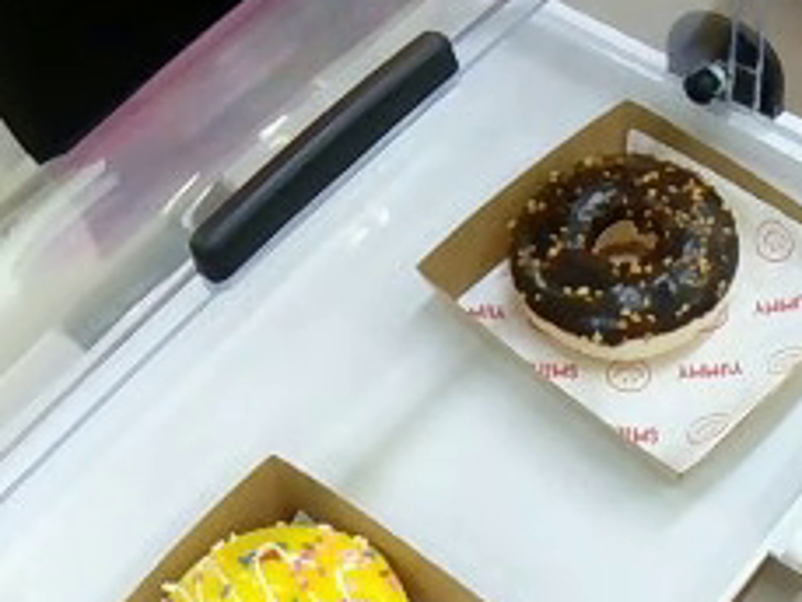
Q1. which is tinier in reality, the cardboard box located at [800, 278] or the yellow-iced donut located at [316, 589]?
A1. yellow-iced donut

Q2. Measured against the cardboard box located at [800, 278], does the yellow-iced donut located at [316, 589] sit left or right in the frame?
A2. left

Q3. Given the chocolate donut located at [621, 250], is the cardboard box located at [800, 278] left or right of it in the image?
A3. right

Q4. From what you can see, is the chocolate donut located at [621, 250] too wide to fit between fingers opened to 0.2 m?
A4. no

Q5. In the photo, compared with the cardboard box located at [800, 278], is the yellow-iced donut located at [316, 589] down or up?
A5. down

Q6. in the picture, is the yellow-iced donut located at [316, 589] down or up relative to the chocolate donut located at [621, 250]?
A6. down

